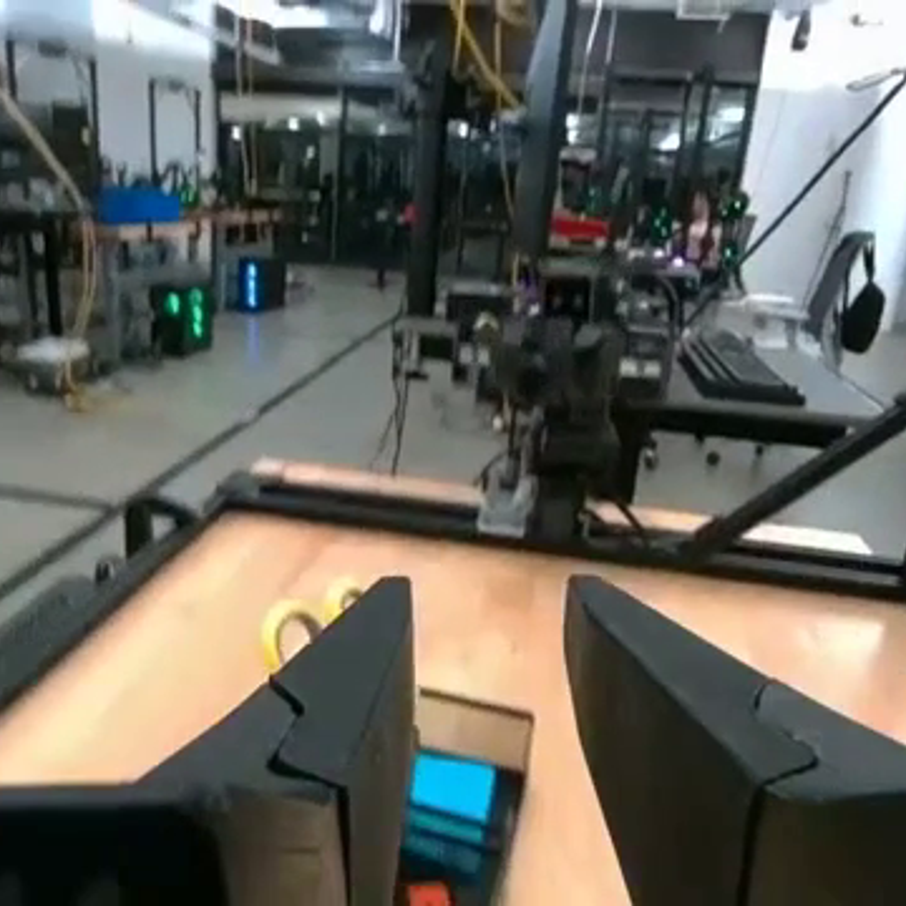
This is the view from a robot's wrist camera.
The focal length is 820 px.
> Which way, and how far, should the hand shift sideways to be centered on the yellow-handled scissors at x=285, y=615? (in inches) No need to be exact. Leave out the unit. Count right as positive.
-3
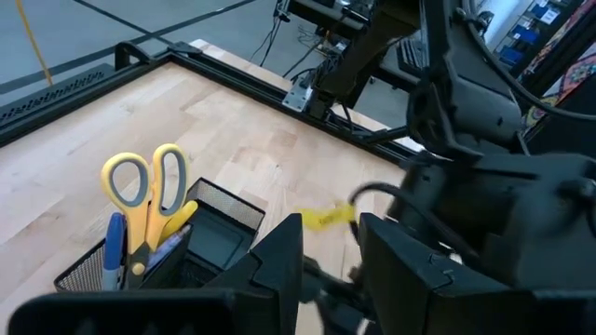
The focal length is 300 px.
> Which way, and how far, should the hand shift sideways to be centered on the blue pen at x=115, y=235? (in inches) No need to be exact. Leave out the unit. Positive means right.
-7
